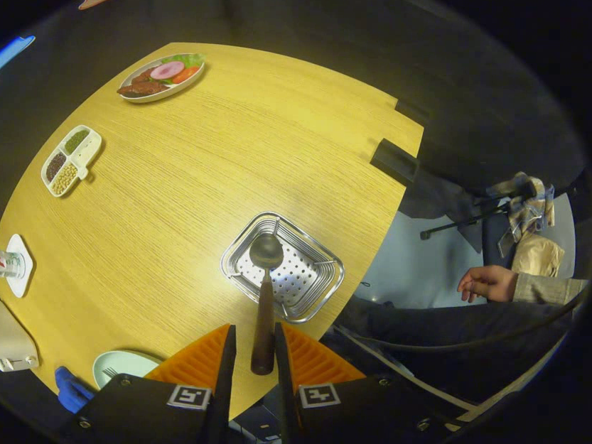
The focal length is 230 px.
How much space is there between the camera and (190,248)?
0.28 metres

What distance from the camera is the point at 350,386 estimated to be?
0.07 m

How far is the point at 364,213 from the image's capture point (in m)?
0.32

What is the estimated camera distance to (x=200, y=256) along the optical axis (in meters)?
0.28

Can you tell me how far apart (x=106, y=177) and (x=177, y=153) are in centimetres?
14.5

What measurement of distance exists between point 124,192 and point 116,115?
0.825 feet

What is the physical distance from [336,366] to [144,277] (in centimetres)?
28.9

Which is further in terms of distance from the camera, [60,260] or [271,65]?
[271,65]

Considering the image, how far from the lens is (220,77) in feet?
1.27

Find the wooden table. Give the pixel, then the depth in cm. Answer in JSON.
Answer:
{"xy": [196, 171], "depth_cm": 31.7}

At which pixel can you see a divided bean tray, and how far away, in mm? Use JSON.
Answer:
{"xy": [71, 160], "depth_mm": 286}

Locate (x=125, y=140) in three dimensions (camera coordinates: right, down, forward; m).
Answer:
(-0.309, -0.187, 0.326)

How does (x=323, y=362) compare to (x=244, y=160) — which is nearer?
(x=323, y=362)

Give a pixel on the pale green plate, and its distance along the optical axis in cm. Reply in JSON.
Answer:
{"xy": [132, 361], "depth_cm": 21.2}

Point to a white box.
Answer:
[1, 334]

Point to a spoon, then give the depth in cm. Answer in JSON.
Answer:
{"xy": [265, 251], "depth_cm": 25.2}

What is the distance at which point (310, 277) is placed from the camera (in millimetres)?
280

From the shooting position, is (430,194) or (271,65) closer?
(271,65)

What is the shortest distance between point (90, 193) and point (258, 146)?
31.2cm

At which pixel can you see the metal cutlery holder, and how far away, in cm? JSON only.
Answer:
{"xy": [323, 285], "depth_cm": 27.9}

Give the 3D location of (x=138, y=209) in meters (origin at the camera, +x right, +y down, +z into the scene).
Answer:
(-0.232, -0.026, 0.291)

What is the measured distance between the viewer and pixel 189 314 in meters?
0.26

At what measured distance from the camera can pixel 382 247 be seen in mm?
1218
